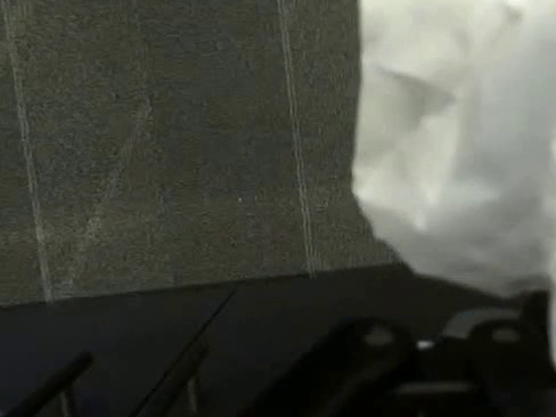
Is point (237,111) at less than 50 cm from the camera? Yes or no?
no
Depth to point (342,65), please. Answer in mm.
958
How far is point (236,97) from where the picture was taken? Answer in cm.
97.7
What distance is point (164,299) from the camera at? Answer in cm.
88.9
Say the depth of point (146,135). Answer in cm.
99.5
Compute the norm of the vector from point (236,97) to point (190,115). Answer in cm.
5.6
